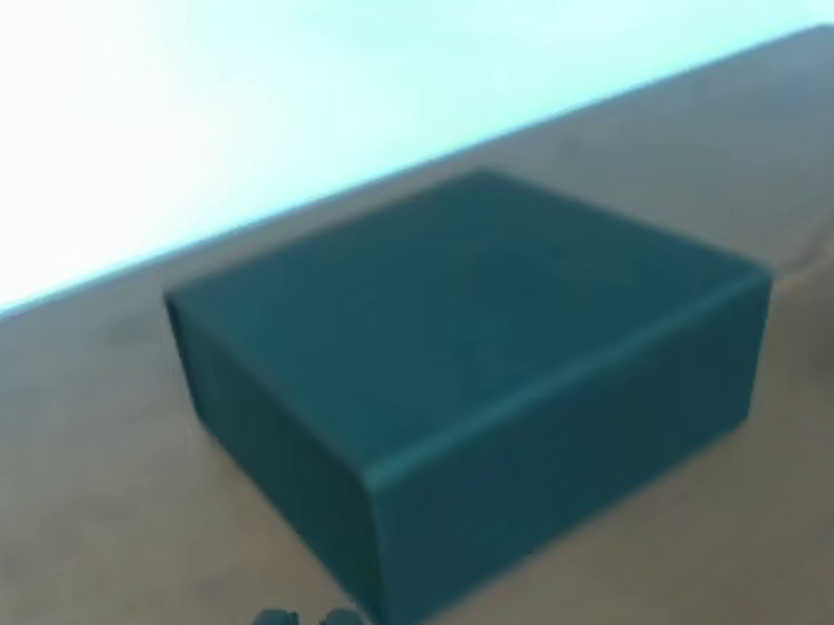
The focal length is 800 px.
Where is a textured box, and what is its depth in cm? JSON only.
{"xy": [462, 363], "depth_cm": 29.8}
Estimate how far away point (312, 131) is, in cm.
68.7
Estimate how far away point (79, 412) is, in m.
0.464
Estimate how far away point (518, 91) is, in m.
0.770
